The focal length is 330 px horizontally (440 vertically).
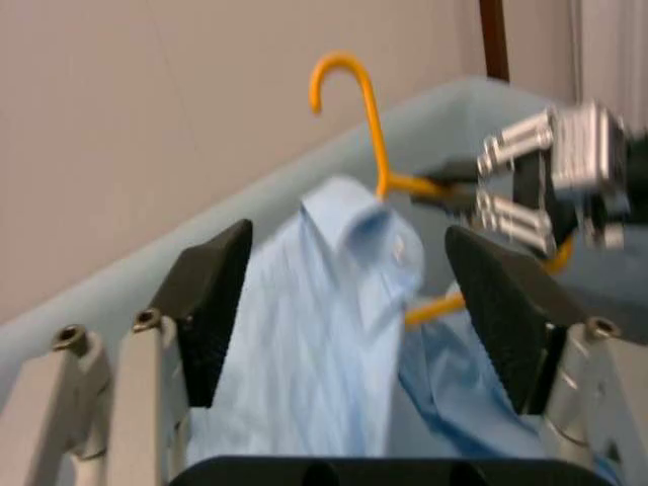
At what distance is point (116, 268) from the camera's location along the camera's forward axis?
1.962 feet

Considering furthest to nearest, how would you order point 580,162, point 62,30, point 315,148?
point 315,148, point 62,30, point 580,162

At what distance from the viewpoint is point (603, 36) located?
0.912 meters

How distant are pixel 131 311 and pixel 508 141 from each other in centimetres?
58.7

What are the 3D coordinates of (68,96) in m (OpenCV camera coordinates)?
(-0.451, -0.199, 0.585)

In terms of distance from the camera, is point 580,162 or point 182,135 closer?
point 580,162

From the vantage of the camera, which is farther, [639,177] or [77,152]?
[77,152]

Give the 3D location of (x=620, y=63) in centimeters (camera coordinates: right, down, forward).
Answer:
(83.5, -37.8, 90.4)

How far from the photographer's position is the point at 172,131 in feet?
2.149

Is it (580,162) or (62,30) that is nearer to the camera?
(580,162)

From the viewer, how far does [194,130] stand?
66.9 centimetres

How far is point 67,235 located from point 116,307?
0.169 meters

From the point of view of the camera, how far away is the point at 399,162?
2.324 ft

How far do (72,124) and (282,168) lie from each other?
391mm

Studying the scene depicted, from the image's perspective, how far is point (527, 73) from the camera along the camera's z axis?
38.65 inches

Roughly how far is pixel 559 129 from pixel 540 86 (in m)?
0.980

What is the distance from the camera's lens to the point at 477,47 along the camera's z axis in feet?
2.918

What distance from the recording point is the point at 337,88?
0.765 metres

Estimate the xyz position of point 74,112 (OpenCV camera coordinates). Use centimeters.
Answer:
(-44.6, -18.0, 59.2)

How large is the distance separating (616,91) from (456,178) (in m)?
0.997

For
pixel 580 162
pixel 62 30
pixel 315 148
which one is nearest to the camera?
pixel 580 162

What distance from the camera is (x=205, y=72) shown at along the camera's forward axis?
0.659 metres

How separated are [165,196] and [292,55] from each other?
0.351 meters
